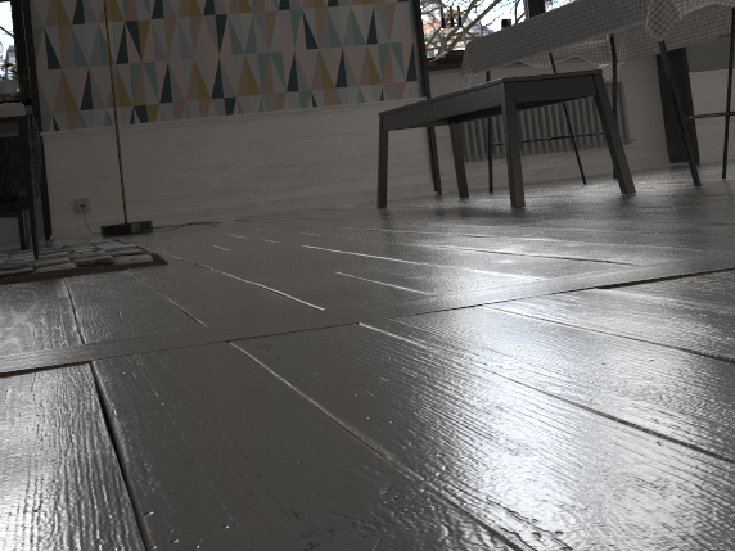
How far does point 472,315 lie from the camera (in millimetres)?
1345

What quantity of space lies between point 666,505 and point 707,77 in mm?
7283

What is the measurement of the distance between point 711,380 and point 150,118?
19.2 ft

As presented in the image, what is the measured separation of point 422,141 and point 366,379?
19.6 ft

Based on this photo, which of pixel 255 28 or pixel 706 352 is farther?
pixel 255 28

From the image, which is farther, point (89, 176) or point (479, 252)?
point (89, 176)

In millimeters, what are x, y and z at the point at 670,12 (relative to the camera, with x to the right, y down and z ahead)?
(1058, -917, 3917)

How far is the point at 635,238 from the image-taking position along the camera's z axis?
2.18 meters

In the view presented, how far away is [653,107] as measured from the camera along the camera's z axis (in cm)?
765

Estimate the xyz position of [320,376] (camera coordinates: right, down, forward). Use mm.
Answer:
(-43, 91, 1051)

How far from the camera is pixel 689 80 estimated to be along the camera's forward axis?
7.35 m

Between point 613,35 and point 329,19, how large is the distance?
1.78 metres

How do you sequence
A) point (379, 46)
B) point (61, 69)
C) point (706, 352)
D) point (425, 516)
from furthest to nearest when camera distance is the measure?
point (379, 46) → point (61, 69) → point (706, 352) → point (425, 516)

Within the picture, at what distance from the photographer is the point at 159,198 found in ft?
21.3

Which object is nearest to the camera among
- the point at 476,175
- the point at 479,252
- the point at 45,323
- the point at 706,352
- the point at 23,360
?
the point at 706,352

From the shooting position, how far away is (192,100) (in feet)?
21.3

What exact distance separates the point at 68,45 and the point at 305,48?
138 cm

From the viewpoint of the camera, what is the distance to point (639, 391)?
2.78ft

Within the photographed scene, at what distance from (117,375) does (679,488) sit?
0.70 m

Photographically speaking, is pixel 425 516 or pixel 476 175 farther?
pixel 476 175

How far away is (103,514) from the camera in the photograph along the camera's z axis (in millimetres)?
678

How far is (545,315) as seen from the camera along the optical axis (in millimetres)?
1271

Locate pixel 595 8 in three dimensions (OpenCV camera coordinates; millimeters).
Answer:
(902, -1051, 4417)
